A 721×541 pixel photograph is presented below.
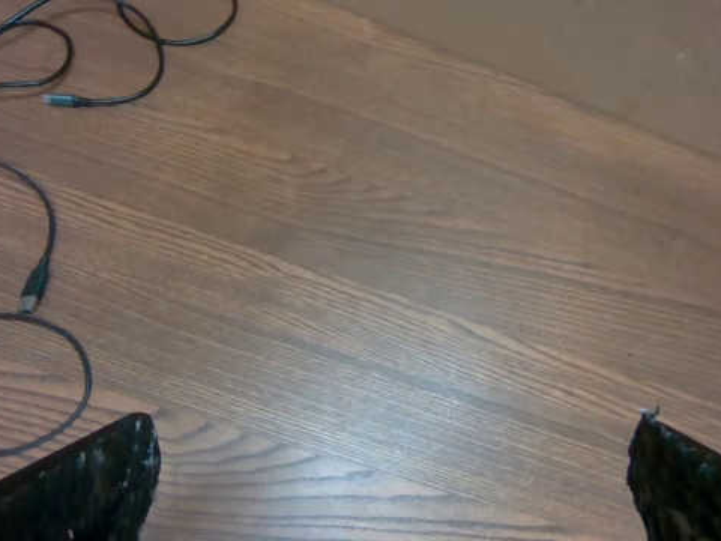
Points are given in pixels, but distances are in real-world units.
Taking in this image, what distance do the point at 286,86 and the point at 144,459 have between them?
21.61 inches

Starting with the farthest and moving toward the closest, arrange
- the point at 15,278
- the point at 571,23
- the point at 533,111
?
the point at 533,111, the point at 571,23, the point at 15,278

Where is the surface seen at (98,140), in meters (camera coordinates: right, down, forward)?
(-0.261, -0.130, 0.508)

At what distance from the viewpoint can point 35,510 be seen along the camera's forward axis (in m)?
0.068

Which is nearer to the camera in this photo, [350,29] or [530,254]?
[530,254]

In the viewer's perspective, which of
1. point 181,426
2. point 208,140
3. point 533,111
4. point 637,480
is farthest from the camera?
point 533,111

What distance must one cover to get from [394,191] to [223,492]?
1.103 ft

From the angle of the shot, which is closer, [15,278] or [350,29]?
[15,278]

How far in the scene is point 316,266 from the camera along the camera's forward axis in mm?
490

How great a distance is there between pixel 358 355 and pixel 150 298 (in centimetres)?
19.2

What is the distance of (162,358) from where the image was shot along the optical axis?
0.431m

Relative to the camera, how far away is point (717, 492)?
2.62 inches

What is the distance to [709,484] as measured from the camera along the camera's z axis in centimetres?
6.8

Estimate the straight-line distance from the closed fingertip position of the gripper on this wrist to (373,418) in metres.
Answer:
0.356

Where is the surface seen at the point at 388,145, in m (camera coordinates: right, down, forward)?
(0.034, -0.147, 0.570)

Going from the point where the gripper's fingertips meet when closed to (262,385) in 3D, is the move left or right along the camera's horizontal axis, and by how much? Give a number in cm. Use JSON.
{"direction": "left", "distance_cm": 9.2}

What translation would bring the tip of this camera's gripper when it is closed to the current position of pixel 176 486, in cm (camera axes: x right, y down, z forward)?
(-15.0, 13.5, 29.7)

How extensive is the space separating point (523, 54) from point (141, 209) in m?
0.505

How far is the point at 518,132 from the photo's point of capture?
0.616m

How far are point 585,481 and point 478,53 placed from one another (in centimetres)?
53.9

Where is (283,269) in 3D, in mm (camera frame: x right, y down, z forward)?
(-74, -1, 483)

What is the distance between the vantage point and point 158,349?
1.422 ft

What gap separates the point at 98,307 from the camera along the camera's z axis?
44.0 centimetres

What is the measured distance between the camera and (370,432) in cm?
43.2

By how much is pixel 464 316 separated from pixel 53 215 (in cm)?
40.0

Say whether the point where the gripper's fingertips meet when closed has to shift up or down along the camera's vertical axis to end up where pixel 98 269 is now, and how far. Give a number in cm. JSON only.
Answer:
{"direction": "up", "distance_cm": 3.4}

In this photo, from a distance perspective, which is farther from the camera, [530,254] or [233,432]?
[530,254]
